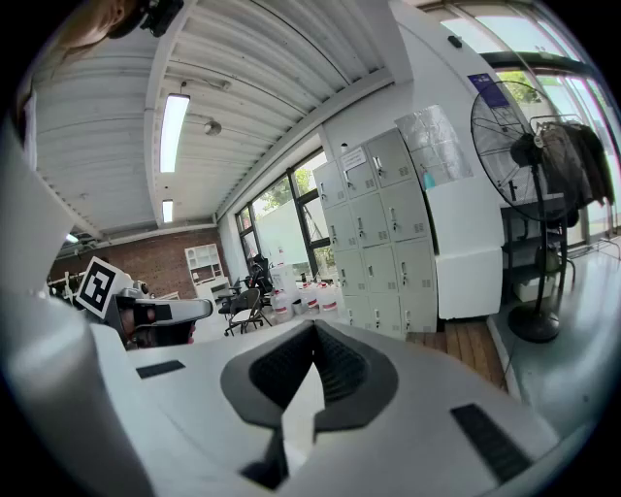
real distance the lockers at (383, 233) to pixel (232, 200): 3.71 m.
distance between pixel (189, 289) and pixel (213, 248): 1.53 m.
pixel (288, 159) depth estimate: 2.27 m.
